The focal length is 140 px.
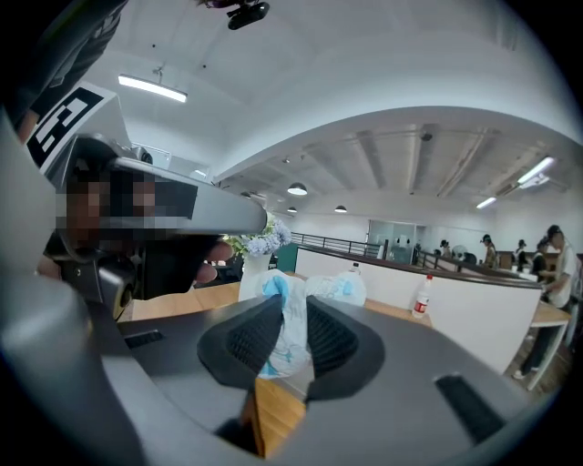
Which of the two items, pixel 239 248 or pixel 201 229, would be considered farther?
pixel 239 248

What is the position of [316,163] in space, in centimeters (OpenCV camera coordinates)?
(79.3, -223.6, 427.6)

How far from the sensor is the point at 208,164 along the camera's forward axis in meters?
2.65

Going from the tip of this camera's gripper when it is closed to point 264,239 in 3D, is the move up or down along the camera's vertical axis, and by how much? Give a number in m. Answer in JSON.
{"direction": "up", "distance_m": 0.031}

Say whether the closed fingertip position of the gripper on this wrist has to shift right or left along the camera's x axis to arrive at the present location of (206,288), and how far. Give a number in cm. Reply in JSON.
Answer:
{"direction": "left", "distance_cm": 43.0}

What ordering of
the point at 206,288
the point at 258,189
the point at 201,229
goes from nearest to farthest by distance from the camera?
the point at 201,229 → the point at 206,288 → the point at 258,189

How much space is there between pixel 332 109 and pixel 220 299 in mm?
1688

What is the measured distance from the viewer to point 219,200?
10.2cm

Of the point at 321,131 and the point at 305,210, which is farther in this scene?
the point at 305,210

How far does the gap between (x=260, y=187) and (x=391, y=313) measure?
22.896 feet

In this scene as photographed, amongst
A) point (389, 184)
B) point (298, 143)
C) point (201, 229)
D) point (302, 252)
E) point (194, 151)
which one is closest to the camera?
point (201, 229)

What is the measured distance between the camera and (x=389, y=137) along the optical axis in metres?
2.49

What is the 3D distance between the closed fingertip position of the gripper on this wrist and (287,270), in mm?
1129

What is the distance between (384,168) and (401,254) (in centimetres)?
396.0

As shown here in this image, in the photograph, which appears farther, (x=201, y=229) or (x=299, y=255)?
(x=299, y=255)

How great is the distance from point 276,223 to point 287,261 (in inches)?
36.16

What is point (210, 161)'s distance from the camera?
2.68 meters

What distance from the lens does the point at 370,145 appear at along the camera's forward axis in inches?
116.46

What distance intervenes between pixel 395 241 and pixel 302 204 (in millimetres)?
5186

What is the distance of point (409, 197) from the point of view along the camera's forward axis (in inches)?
189.29

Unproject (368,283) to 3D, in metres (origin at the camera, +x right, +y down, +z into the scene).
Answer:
(0.457, 0.323, 0.736)

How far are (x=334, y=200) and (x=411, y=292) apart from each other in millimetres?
6578

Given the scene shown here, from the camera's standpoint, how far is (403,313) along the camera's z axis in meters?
0.54

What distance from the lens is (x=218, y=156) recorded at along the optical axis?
2.77 metres

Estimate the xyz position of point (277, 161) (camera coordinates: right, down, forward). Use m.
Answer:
(-0.527, -2.351, 4.381)

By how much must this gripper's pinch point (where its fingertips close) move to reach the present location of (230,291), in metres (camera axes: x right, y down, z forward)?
(-0.313, 0.261, 0.523)

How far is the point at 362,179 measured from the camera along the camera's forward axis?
4947 millimetres
